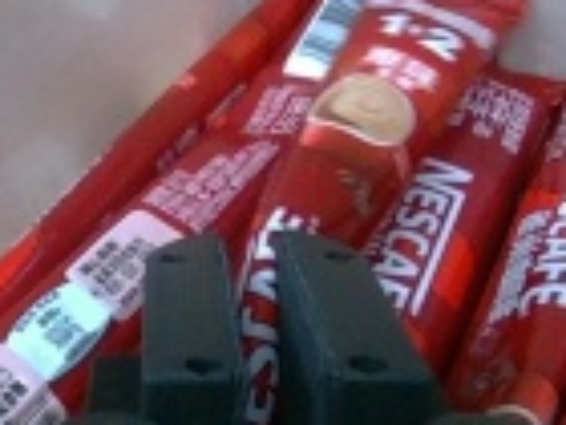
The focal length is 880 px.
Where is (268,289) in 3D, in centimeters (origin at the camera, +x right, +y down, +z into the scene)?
(-0.2, 0.9, 9.8)

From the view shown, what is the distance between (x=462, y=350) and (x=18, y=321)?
0.170 ft

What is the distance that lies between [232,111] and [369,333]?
7.1 centimetres

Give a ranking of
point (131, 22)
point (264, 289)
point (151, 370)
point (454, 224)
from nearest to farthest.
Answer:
point (151, 370)
point (264, 289)
point (454, 224)
point (131, 22)

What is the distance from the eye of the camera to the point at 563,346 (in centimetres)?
10.9

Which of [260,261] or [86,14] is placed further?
[86,14]

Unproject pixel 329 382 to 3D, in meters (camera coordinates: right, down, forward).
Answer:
(0.004, 0.015, 0.076)

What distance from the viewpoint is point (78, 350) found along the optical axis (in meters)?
0.088

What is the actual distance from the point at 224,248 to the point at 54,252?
3.1 centimetres

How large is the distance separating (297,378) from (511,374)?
0.031 m

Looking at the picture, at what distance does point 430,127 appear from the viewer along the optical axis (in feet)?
0.394

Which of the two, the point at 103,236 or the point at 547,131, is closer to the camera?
the point at 103,236

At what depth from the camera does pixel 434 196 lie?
12.6 cm

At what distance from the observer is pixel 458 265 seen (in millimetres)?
112

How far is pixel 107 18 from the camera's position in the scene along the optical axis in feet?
0.441

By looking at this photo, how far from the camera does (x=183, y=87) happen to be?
14.7 centimetres

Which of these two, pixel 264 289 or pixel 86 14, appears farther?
pixel 86 14

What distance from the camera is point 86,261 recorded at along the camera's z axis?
0.102 meters

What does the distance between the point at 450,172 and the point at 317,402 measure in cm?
6.0

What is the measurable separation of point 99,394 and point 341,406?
0.081 feet

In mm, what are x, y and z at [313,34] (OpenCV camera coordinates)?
(5, -30, 155)

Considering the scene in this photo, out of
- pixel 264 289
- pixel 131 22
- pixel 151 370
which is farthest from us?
pixel 131 22

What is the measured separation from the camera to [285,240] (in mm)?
98
